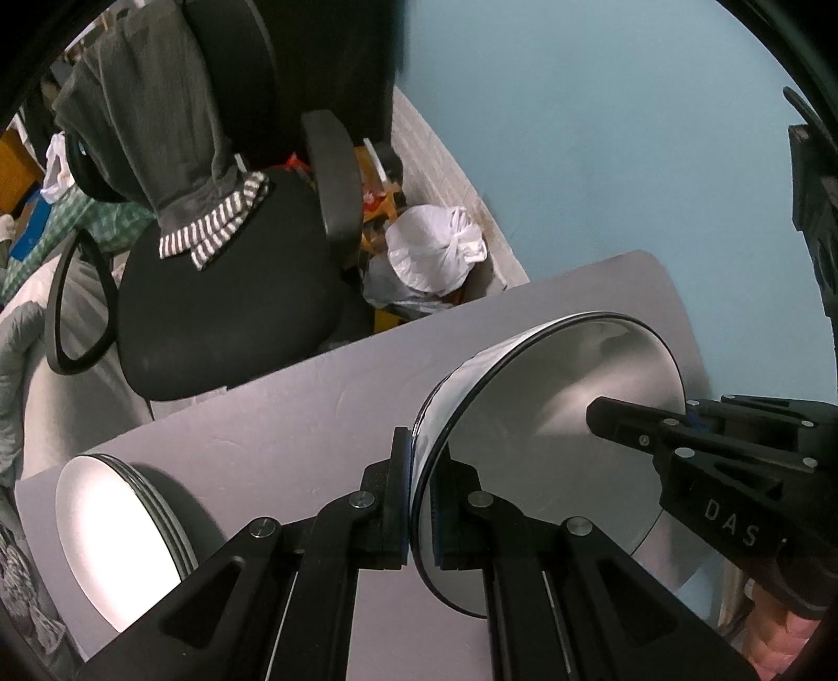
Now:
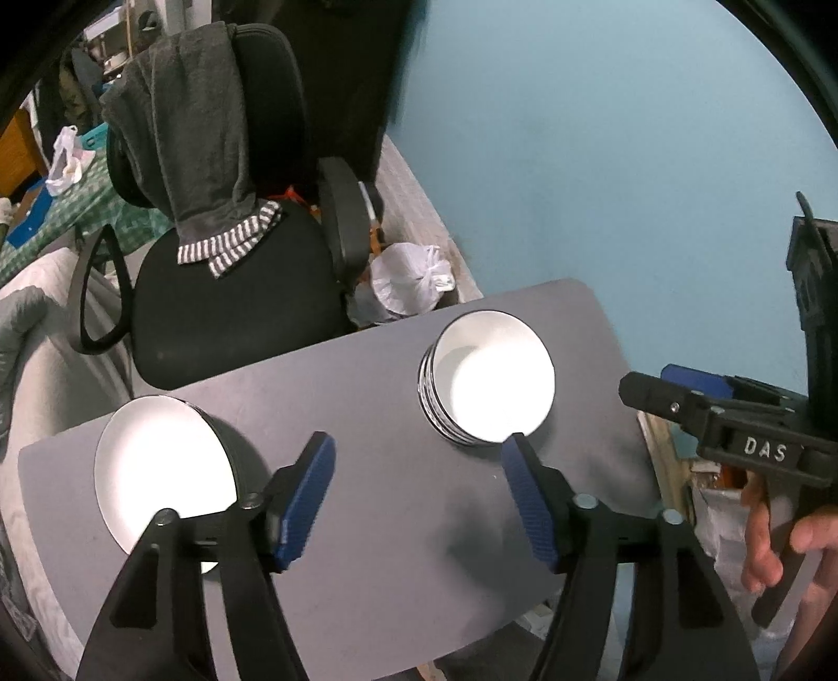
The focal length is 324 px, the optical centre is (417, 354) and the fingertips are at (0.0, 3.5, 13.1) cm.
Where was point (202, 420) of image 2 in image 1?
[130, 488]
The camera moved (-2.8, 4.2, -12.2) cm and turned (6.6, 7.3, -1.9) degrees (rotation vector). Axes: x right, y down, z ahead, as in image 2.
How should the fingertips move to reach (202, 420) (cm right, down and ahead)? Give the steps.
In image 1: (130, 488)
Lens distortion: too large to triangulate
Estimated depth ≈ 22.3 cm
Right of the camera ≈ -18.0 cm
Down from the camera ≈ 5.6 cm
From the fingertips = (right, down, depth) - fingertips = (-18.0, 5.6, 22.3) - (0.0, 3.5, 13.1) = (-18.0, 2.1, 9.2) cm
Between the fingers? no
